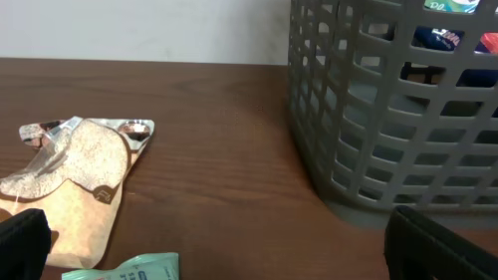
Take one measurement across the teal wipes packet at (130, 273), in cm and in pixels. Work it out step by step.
Real size ≈ 8.0 cm
Endpoints: (68, 273), (178, 273)
Size in pixels = 178 - 68 = 110 px
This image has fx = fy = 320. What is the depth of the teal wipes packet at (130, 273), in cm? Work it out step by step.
Depth = focal length × real size / size in pixels = 320 × 8.0 / 110 = 23.3 cm
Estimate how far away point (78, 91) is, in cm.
51.5
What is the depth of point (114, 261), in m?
0.268
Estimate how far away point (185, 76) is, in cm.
56.9
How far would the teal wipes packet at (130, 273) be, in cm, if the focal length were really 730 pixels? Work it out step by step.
Depth = focal length × real size / size in pixels = 730 × 8.0 / 110 = 53.1 cm
